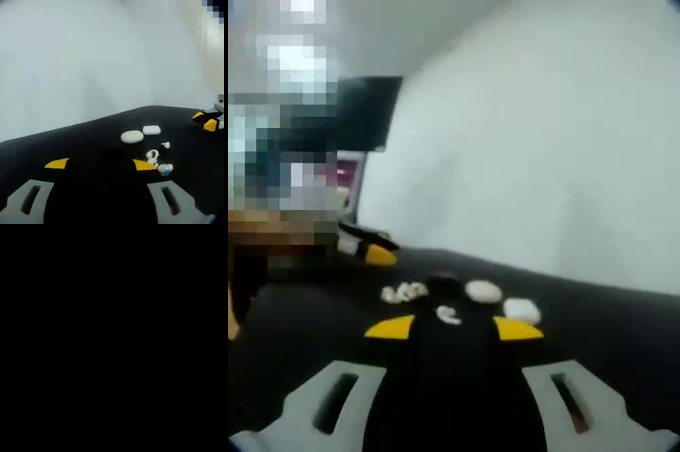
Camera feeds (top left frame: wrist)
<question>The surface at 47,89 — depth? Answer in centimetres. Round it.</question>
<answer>42 centimetres</answer>
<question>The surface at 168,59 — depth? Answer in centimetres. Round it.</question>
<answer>63 centimetres</answer>
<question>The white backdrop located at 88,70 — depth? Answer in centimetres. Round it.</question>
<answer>54 centimetres</answer>
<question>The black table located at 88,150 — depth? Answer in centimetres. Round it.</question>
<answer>24 centimetres</answer>
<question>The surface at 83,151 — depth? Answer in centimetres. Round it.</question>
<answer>24 centimetres</answer>
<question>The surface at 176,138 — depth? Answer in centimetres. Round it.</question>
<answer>23 centimetres</answer>
